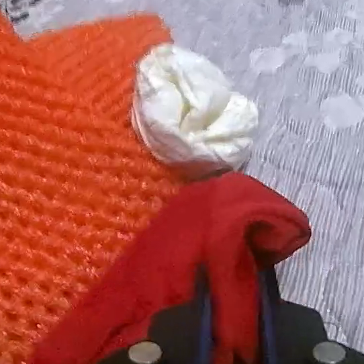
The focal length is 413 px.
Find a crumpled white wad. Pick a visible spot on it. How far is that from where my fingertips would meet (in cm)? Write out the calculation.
Where the fingertips would meet: at (239, 288), depth ≈ 12.9 cm
Crumpled white wad: at (192, 115), depth ≈ 15.3 cm
Ahead = object depth - fingertip depth = 15.3 - 12.9 = 2.4 cm
Right of the fingertips ≈ -1.7 cm
Down from the fingertips ≈ -5.9 cm
Distance = √(ahead² + right² + down²) = √(2.4² + (-1.7)² + (-5.9)²) = 6.6 cm
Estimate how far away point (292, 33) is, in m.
0.256
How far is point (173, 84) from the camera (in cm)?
15.5
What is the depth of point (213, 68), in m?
0.162
